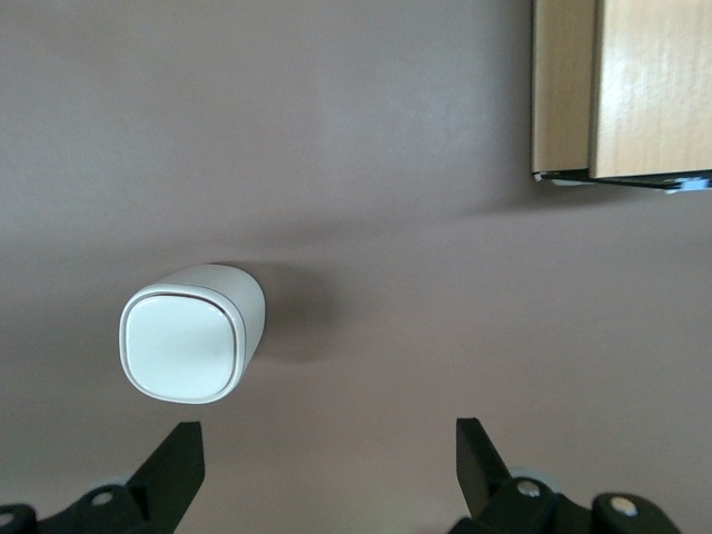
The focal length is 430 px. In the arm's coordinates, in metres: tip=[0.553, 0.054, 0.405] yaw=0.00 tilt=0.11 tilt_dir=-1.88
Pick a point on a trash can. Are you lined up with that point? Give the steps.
Trash can: pixel (193, 333)
Where the gripper would land: (365, 235)
Error right in the picture ≈ -0.173 m
Error up in the picture ≈ -0.075 m
Picture right, in the arm's axes = (cos(yaw), sin(yaw)) = (cos(0.00), sin(0.00)) = (1.000, 0.000)
Picture up, in the arm's axes = (-sin(yaw), cos(yaw)) = (0.000, 1.000)
Move = error right * picture right + error up * picture up = -0.173 * (1.000, 0.000) + (-0.075) * (0.000, 1.000) = (-0.173, -0.075) m
Goal = tip + move = (0.553, 0.054) + (-0.173, -0.075) = (0.380, -0.021) m
Distance to move = sqrt((-0.173)^2 + (-0.075)^2) = 0.189 m
Lined up (within 0.02 m)? 0.189 >= 0.02, so no
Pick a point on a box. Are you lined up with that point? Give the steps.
Box: pixel (622, 89)
Where the gripper would land: (365, 235)
Error right in the picture ≈ 0.226 m
Error up in the picture ≈ 0.147 m
Picture right, in the arm's axes = (cos(yaw), sin(yaw)) = (cos(0.00), sin(0.00)) = (1.000, 0.000)
Picture up, in the arm's axes = (-sin(yaw), cos(yaw)) = (0.000, 1.000)
Move = error right * picture right + error up * picture up = 0.226 * (1.000, 0.000) + 0.147 * (0.000, 1.000) = (0.226, 0.147) m
Goal = tip + move = (0.553, 0.054) + (0.226, 0.147) = (0.779, 0.201) m
Distance to move = sqrt(0.226^2 + 0.147^2) = 0.270 m
Lined up (within 0.02 m)? 0.270 >= 0.02, so no
